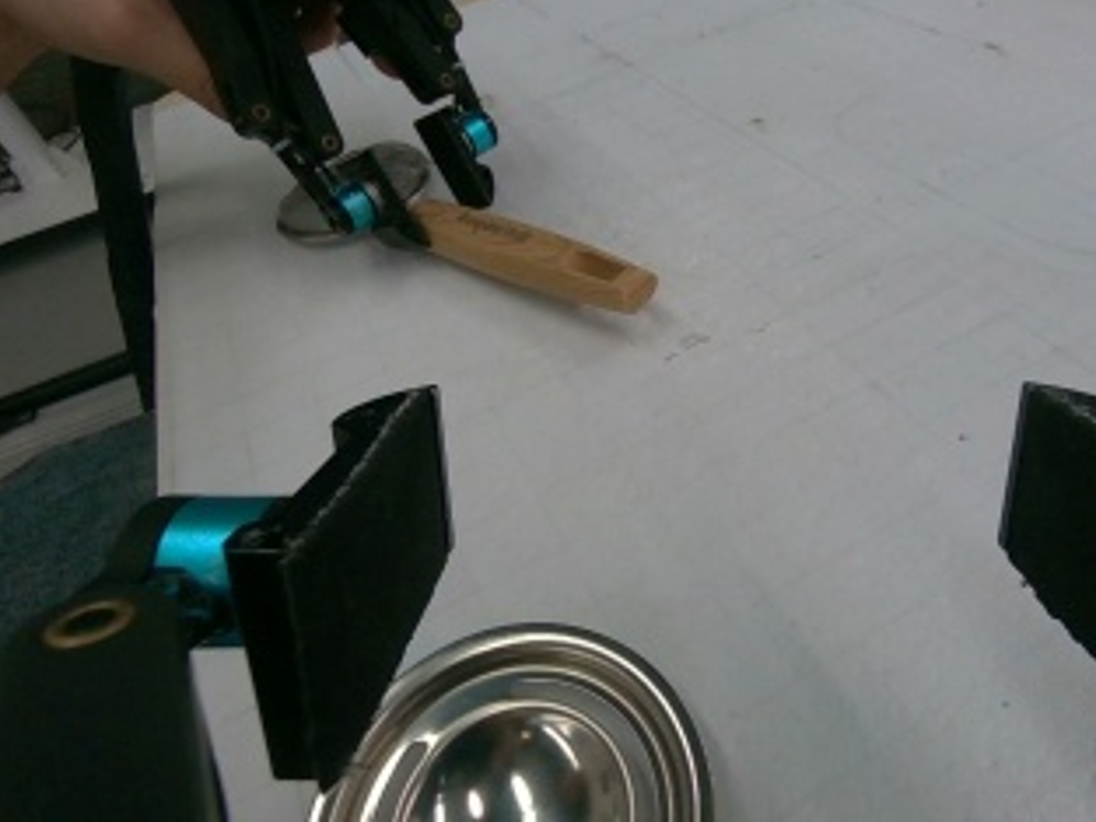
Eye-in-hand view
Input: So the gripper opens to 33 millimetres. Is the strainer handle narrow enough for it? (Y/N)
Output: Y
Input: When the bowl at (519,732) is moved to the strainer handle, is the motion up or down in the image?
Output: up
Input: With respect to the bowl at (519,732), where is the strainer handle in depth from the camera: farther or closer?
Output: farther
